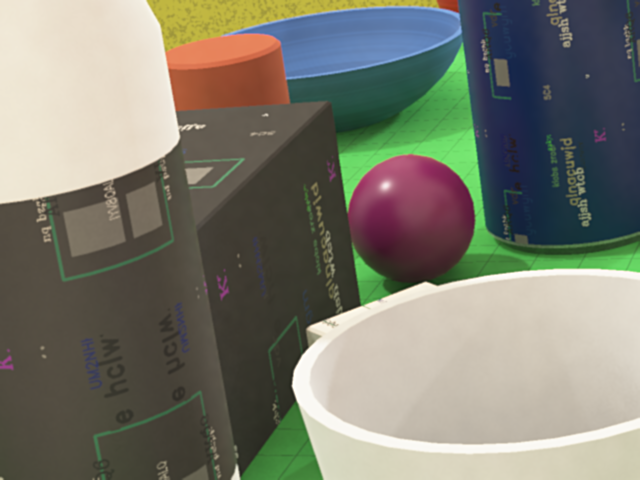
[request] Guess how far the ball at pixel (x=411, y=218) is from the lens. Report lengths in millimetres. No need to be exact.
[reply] 589
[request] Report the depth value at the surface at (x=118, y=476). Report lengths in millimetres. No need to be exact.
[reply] 373
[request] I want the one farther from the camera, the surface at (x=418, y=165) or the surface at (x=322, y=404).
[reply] surface at (x=418, y=165)
